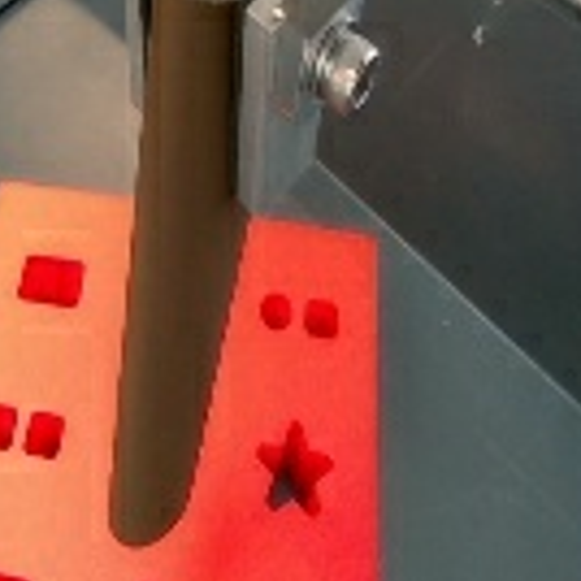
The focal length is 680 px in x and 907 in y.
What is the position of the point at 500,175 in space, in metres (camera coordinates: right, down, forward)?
(0.121, -0.051, 0.417)

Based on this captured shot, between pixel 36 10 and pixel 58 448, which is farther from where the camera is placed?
pixel 36 10

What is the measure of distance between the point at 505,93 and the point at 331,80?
0.30 meters

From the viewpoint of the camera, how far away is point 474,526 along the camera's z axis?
15.82 inches

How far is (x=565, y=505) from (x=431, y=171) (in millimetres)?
165

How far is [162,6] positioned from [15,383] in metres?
0.26

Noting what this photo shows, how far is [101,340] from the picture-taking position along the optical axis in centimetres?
35.7

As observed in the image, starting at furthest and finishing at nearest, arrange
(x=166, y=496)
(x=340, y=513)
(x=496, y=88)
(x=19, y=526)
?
1. (x=496, y=88)
2. (x=340, y=513)
3. (x=19, y=526)
4. (x=166, y=496)

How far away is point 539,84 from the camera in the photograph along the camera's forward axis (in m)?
0.38

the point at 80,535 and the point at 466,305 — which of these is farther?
the point at 466,305

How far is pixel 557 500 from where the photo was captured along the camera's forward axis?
41.6cm

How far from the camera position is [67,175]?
0.46 metres

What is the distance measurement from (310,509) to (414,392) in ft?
0.36

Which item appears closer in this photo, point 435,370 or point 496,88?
point 496,88

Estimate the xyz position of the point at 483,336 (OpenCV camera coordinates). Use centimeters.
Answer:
(12.0, 2.1, 45.4)

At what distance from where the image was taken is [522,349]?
0.45 meters

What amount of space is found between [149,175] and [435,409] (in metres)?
0.32

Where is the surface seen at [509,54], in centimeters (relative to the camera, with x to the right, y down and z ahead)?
(11.7, -9.6, 38.5)

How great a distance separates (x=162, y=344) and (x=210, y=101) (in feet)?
0.18

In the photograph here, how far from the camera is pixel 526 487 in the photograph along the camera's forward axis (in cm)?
41.7

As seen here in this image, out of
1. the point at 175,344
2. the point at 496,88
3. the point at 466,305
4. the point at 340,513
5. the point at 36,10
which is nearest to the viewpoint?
the point at 175,344

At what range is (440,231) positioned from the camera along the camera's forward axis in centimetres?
45.6

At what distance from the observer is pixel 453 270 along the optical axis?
46.1 centimetres
